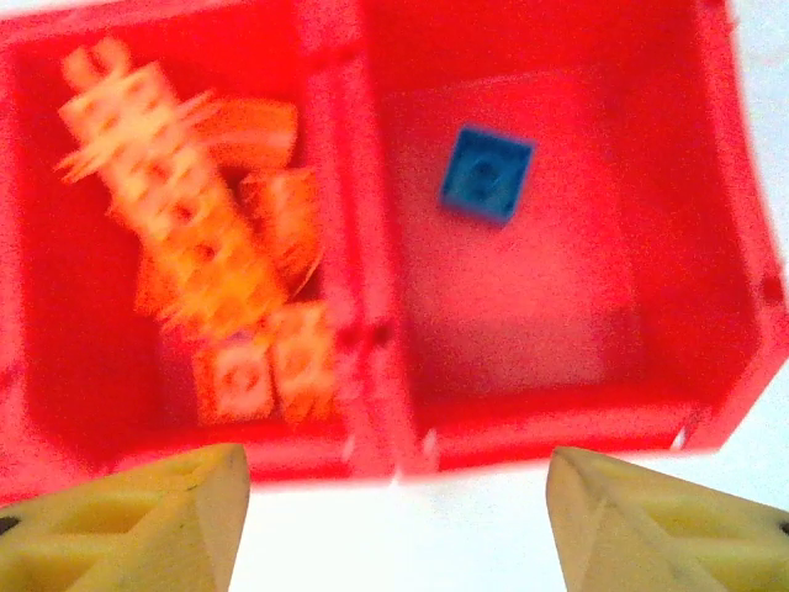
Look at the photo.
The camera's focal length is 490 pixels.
Sweeping upward from the bottom border of the picture, would the small orange studded brick seen at <234, 387> be reached before the blue lego seen at <488, 165>?
yes
If a scanner read the photo column by column starting from the left, which would it reach first: the blue lego seen at <488, 165> or the small orange studded brick seen at <234, 387>?
the small orange studded brick
In the camera view, does sliding the small orange studded brick seen at <234, 387> away from the blue lego seen at <488, 165> mean moving it right or left?
left
